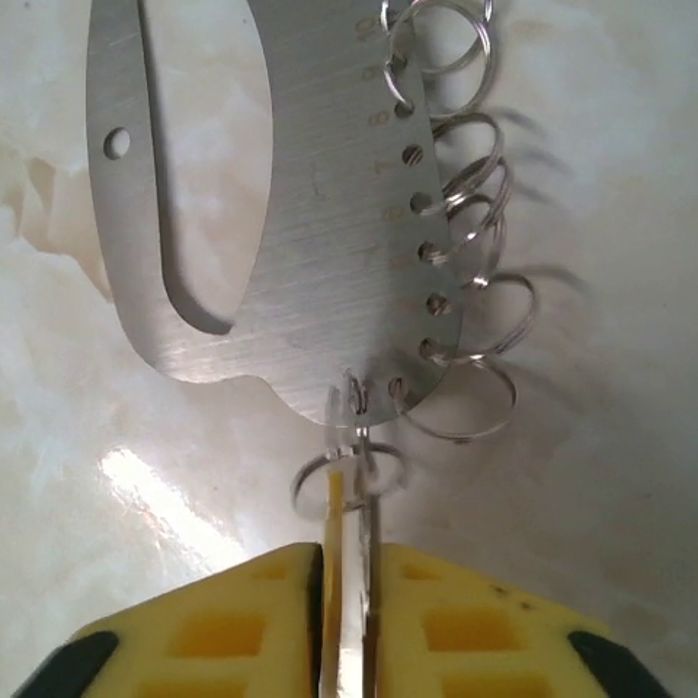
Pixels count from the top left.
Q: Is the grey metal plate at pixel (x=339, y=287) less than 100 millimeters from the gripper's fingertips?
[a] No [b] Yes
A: [b] Yes
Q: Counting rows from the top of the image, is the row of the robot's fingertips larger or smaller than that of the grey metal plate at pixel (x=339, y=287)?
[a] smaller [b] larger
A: [b] larger
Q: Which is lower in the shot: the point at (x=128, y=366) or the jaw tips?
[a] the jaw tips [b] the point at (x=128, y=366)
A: [a] the jaw tips
